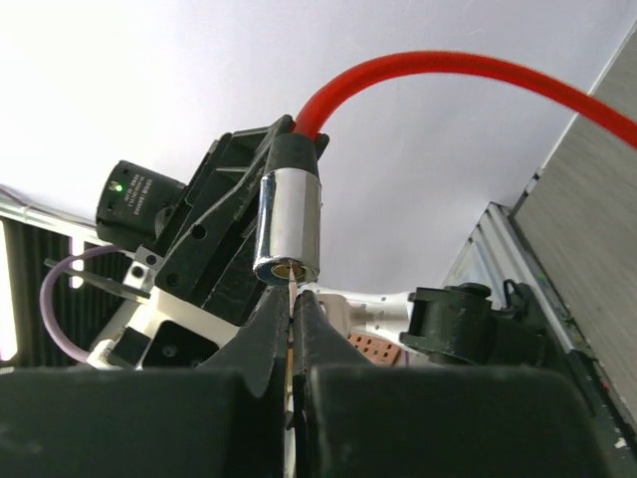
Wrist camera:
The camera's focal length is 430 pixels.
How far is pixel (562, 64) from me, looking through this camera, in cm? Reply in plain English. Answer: Maybe 62.0 centimeters.
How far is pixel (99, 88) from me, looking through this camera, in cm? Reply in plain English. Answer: Maybe 70.9 centimeters.
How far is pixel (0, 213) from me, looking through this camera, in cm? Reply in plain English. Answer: Maybe 84.7 centimeters.
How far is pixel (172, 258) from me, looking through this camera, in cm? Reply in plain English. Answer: Maybe 22.4 centimeters.
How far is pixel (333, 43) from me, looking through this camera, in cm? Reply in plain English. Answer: Maybe 63.8 centimeters.
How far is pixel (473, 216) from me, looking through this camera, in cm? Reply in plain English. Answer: Maybe 75.7 centimeters.
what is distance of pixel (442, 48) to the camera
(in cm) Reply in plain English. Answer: Approximately 62.7 centimeters.
